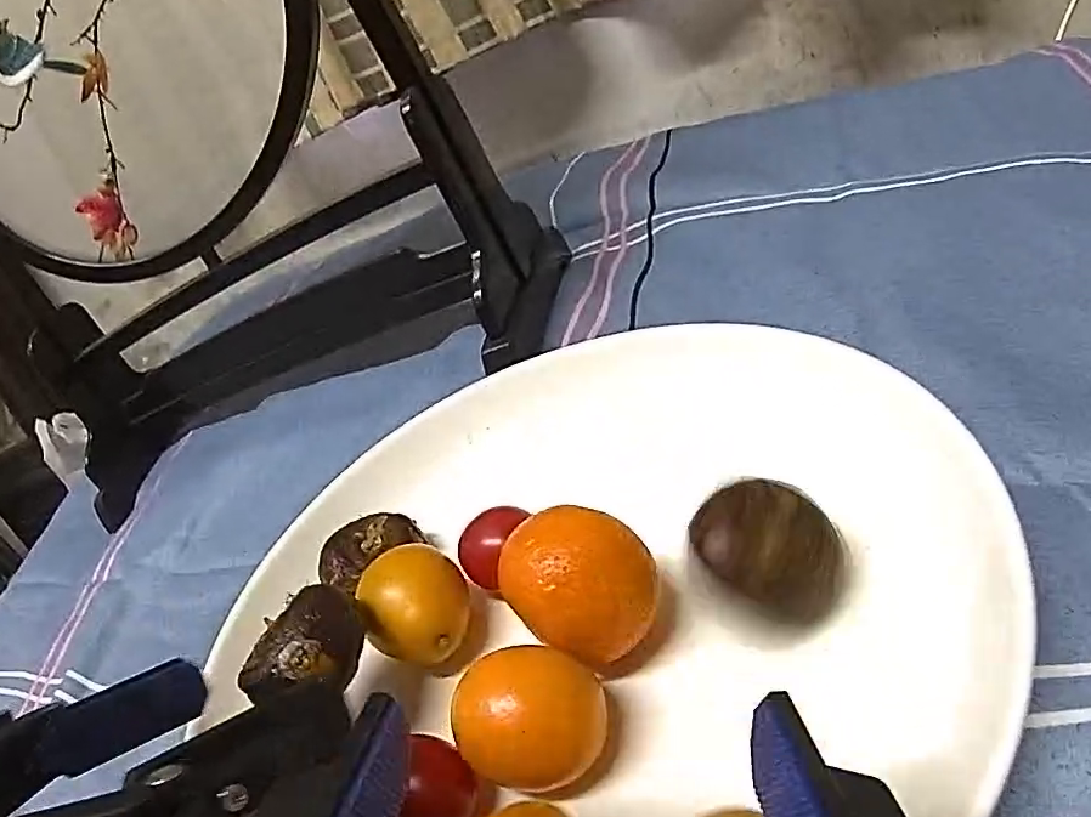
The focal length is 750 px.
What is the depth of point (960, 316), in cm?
26.3
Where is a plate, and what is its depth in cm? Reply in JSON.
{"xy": [913, 686], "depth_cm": 16.3}
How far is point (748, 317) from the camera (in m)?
0.321
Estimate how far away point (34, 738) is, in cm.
15.1
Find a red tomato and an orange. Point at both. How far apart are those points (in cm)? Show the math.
Red tomato: at (480, 527), depth: about 23.8 cm
Orange: at (581, 582), depth: about 18.8 cm
Gap across the image: about 3.5 cm
Depth gap = 23.8 - 18.8 = 5.0 cm
Straight-line distance = sqrt(gap across the image^2 + depth gap^2) = sqrt(3.5^2 + 5.0^2) = 6.1 cm
